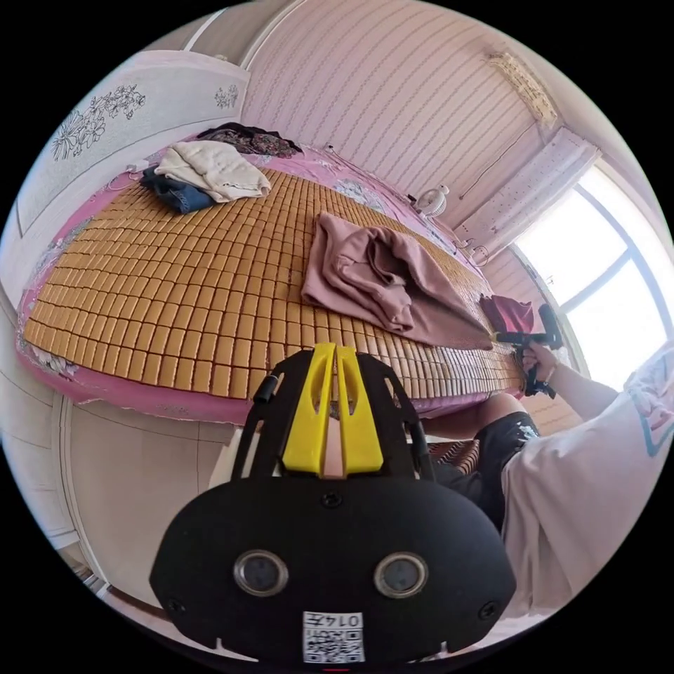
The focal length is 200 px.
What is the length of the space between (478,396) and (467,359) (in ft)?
0.411

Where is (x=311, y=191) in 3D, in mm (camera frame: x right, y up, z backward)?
(-104, 544, -581)

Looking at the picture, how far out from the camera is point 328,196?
0.620 m

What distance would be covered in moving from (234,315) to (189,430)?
0.542 m

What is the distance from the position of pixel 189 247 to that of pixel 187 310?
144mm

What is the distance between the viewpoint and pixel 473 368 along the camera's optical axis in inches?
19.90

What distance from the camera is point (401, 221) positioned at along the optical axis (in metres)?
0.867

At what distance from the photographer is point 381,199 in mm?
944

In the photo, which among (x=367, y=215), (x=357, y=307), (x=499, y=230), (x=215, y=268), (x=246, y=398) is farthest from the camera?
(x=499, y=230)

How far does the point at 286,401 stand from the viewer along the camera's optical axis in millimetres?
81

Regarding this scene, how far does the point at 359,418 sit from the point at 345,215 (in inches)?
26.93

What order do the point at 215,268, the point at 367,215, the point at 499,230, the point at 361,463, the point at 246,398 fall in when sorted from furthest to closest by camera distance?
the point at 499,230, the point at 367,215, the point at 215,268, the point at 246,398, the point at 361,463

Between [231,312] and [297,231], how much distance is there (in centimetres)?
28.1

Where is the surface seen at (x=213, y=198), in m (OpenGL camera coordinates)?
(-0.288, 0.326, -0.316)

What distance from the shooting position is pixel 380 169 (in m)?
1.400

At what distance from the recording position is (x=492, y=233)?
152.4cm

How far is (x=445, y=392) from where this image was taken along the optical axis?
39.8 cm

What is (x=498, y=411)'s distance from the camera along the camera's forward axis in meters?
0.481

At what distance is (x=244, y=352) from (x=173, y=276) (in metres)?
0.181

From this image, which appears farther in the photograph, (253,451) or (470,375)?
(470,375)

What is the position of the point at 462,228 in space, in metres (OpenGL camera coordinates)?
(1.439, 1.347, -1.833)

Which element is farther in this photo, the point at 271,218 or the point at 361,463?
the point at 271,218

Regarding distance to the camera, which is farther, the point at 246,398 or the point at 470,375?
the point at 470,375
